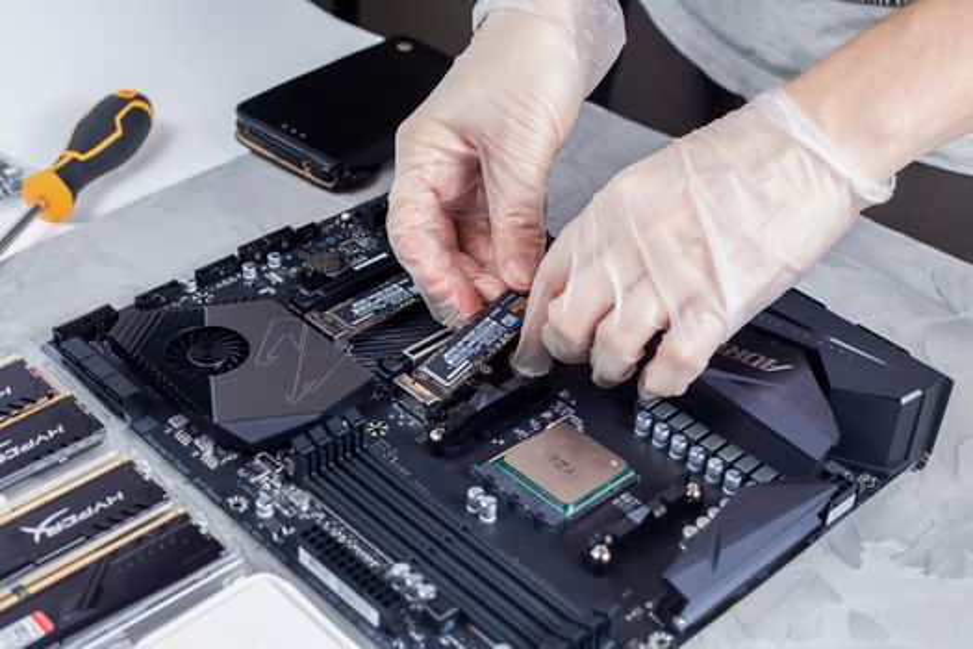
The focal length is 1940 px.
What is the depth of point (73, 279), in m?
0.810
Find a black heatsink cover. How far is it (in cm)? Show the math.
Position in the image: (241, 368)
Opposite edges: (110, 334), (367, 397)
Apparent size = √((367 - 110)² + (397 - 334)²) = 265 px
Actual size ≈ 9.8 cm
Distance from the camera = focal length × actual size / apparent size = 1940 × 9.8 / 265 = 71.7 cm
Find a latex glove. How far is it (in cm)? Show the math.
Position in the image: (692, 245)
Opposite edges: (521, 371), (833, 145)
Apparent size = √((833 - 521)² + (371 - 145)²) = 385 px
Actual size ≈ 13.7 cm
Distance from the camera = focal length × actual size / apparent size = 1940 × 13.7 / 385 = 69.0 cm
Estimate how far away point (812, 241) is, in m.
0.697
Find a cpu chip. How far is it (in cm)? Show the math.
Position in the image: (564, 468)
Opposite edges: (493, 458), (631, 477)
Apparent size = √((631 - 493)² + (477 - 458)²) = 139 px
Actual size ≈ 4.9 cm
Distance from the camera = focal length × actual size / apparent size = 1940 × 4.9 / 139 = 68.4 cm
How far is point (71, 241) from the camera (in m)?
0.833
